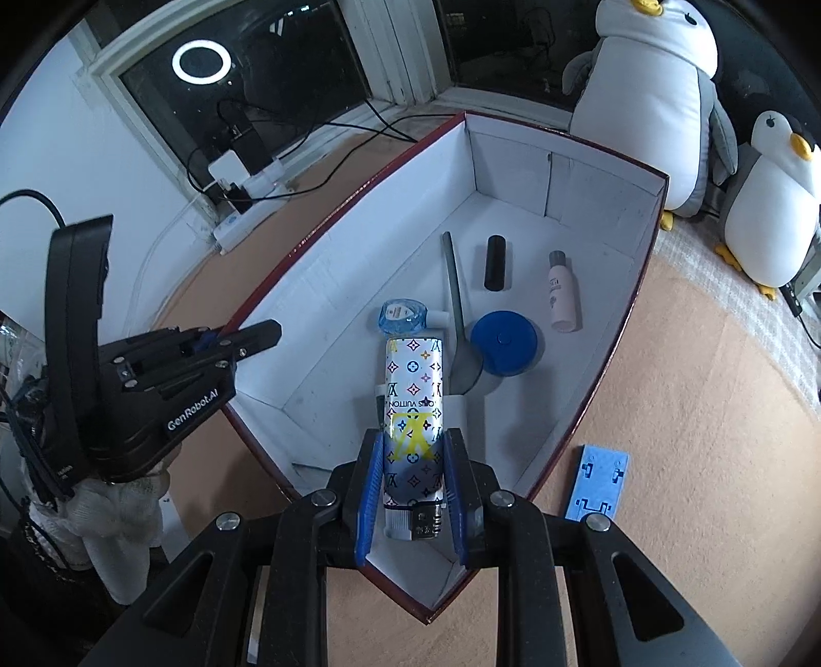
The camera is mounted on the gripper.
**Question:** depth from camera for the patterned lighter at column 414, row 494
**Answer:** Around 11.1 cm.

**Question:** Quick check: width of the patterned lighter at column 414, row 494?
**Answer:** Around 2.1 cm.

